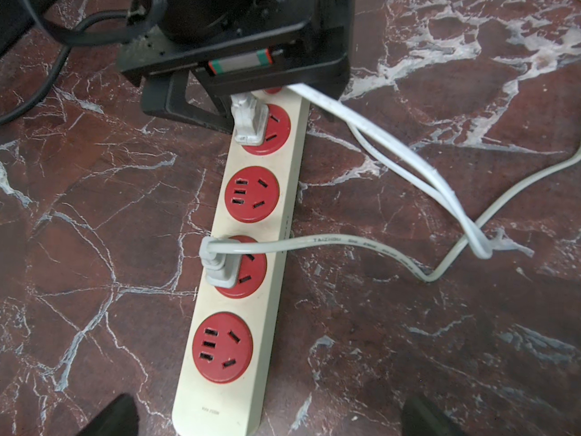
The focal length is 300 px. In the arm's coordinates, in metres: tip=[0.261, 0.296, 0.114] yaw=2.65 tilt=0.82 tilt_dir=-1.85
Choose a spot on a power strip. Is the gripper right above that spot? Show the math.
Power strip: pixel (219, 420)
Where the gripper would land: (308, 381)
Gap right in the image ≈ -0.047 m
Gap up in the image ≈ -0.017 m
Image right, in the arm's axes = (cos(yaw), sin(yaw)) = (cos(2.65), sin(2.65)) = (-0.882, 0.472)
Image up, in the arm's axes = (-sin(yaw), cos(yaw)) = (-0.472, -0.882)
Move = gap right × image right + gap up × image up = -0.047 × (-0.882, 0.472) + (-0.017) × (-0.472, -0.882) = (0.049, -0.007) m
Goal = tip + move = (0.261, 0.296) + (0.049, -0.007) = (0.310, 0.289) m
Distance to move = √(0.049² + (-0.007)²) = 0.049 m
Lined up (within 0.02 m)? 0.049 ≥ 0.02, so no
